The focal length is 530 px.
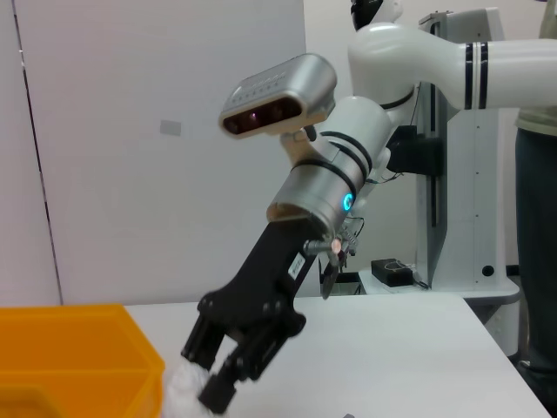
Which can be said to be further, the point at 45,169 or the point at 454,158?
the point at 454,158

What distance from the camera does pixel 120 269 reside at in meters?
0.816

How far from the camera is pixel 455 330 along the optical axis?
646 millimetres

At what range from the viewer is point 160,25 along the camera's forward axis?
742 mm

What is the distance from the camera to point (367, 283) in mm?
2323

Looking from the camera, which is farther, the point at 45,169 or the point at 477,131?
the point at 477,131

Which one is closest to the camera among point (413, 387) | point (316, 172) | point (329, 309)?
point (316, 172)

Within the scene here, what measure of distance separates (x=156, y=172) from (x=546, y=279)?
3.669 ft

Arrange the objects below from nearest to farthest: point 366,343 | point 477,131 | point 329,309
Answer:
point 366,343 → point 329,309 → point 477,131

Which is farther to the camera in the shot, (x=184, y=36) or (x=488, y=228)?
(x=488, y=228)

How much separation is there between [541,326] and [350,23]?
1550mm

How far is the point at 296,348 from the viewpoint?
0.627 m

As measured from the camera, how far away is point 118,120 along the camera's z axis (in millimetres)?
771

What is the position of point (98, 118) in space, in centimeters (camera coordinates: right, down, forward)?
(-25.1, -13.4, 77.2)

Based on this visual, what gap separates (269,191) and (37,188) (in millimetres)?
340

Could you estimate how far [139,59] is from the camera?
75.2cm

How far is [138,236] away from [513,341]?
170.9 centimetres

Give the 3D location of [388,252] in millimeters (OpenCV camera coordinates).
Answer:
(589, 208, 2691)

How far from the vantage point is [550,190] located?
53.35 inches

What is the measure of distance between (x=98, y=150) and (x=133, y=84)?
110 millimetres

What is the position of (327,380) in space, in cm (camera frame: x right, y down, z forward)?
(5.8, 17.7, 55.6)

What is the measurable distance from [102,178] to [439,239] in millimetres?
1511

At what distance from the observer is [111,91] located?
0.763 metres
